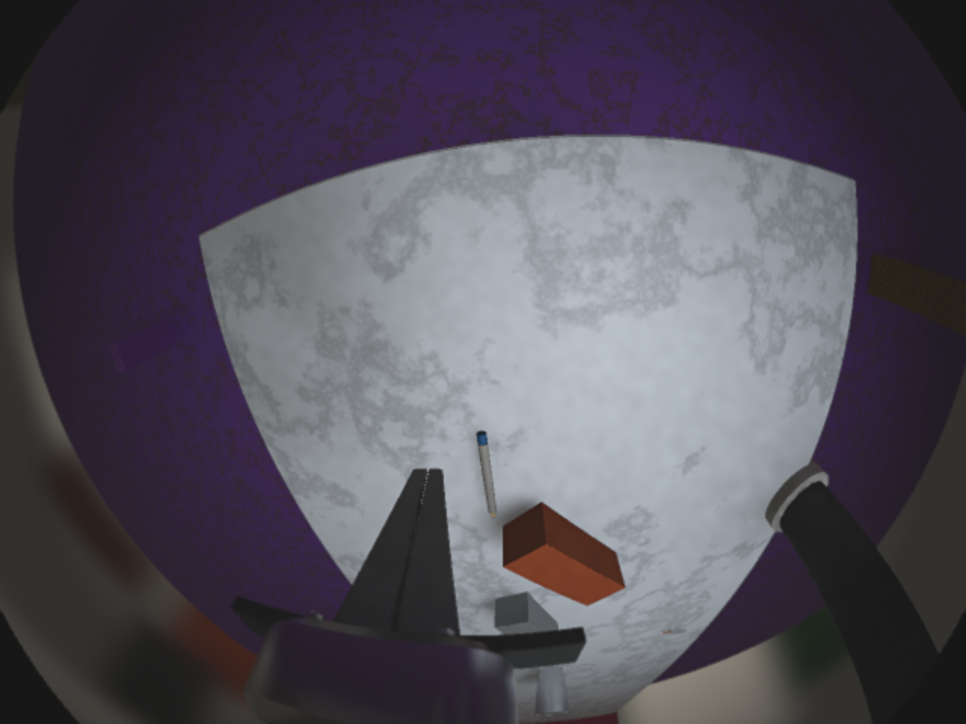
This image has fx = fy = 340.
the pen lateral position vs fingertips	Right: 3.0 cm
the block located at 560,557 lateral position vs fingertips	Right: 8.5 cm
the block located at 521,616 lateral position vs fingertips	Right: 6.8 cm
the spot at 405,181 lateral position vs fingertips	Left: 1.6 cm
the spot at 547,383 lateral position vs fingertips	Right: 6.8 cm
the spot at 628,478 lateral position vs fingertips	Right: 14.3 cm
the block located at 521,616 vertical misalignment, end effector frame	Down: 24.0 cm
